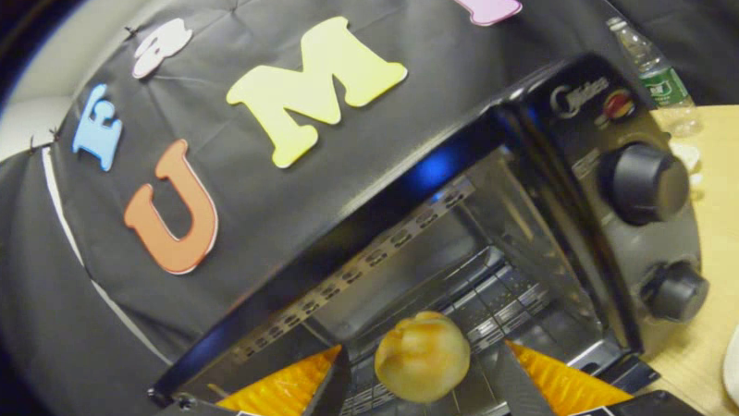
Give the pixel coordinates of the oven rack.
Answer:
[416, 413]

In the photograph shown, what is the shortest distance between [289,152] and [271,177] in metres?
0.070

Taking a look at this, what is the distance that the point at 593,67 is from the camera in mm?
82

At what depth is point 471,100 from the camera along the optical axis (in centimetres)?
55.6

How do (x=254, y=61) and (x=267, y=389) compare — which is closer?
(x=267, y=389)

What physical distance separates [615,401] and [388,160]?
56.3 centimetres

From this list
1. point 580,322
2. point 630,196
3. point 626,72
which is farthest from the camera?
point 626,72

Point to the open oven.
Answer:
[527,201]

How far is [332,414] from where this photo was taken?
9.4cm

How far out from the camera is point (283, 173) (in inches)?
23.73

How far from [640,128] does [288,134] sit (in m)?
0.609

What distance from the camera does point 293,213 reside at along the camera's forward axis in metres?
0.603

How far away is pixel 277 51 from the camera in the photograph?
0.592m

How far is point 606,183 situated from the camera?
0.307 feet

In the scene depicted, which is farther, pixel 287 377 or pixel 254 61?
pixel 254 61

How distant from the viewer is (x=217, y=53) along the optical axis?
0.594m

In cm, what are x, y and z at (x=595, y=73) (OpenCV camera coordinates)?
(8.8, -6.7, 8.3)

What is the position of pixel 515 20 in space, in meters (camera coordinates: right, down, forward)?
(0.320, -0.537, 0.519)

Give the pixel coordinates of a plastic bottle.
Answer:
[652, 75]

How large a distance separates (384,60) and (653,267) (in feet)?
2.061

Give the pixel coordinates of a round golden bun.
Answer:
(421, 357)
